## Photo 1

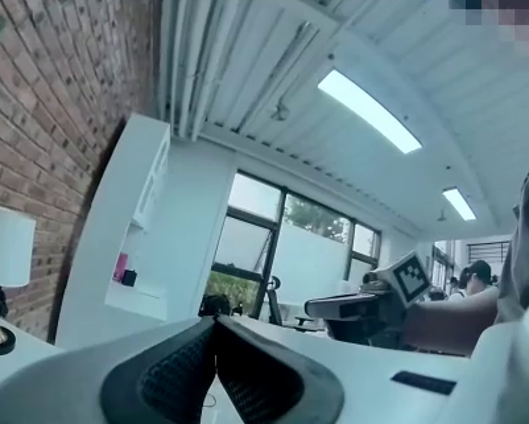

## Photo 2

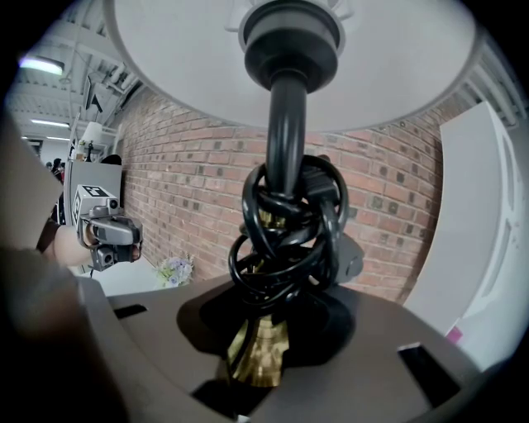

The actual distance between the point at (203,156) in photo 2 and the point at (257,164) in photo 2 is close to 28.3cm.
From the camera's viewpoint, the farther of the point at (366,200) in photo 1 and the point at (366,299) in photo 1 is the point at (366,200) in photo 1.
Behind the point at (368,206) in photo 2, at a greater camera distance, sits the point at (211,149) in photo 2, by 13.6cm.
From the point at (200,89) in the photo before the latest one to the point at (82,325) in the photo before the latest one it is 198.5cm.
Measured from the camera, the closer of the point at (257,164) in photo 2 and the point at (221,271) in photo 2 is the point at (257,164) in photo 2.
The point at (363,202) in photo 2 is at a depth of 37.8cm.
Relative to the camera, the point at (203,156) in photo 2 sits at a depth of 52.6cm.
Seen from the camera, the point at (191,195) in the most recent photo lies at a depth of 56.5cm.
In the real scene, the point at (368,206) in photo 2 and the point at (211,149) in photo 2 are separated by 68.4cm, point to point.
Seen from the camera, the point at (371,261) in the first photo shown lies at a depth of 429.9cm.
